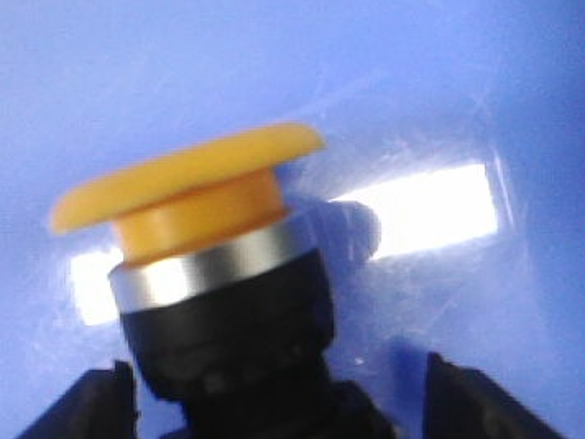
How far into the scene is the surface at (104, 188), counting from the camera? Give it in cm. approx. 11.0cm
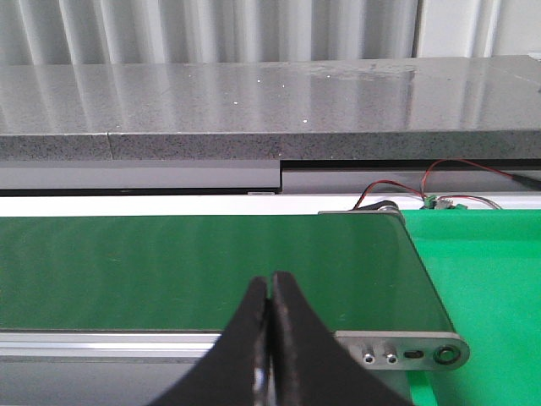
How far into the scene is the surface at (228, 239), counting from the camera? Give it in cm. approx. 35.8cm
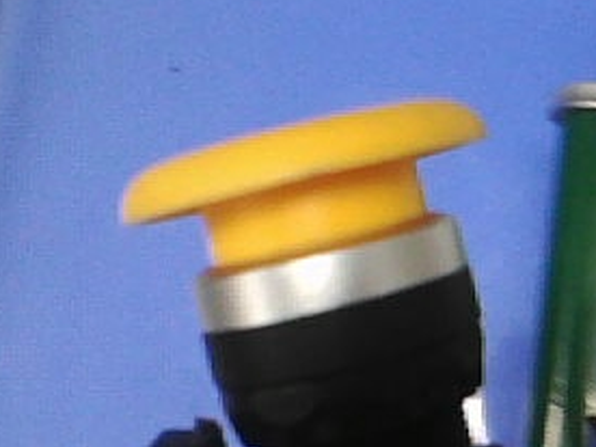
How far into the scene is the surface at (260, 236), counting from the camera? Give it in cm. approx. 11.0cm
